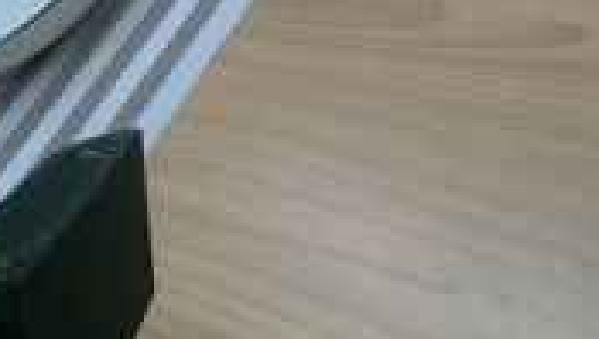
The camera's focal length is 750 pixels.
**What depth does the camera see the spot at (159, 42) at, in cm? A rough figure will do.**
30 centimeters or so.

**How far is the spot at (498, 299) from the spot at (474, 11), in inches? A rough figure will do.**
Straight line: 4 inches.

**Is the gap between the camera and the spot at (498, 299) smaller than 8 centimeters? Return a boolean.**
False

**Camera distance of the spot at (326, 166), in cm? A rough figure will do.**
Around 24 centimeters.

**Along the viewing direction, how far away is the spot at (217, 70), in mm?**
280 millimeters or so.

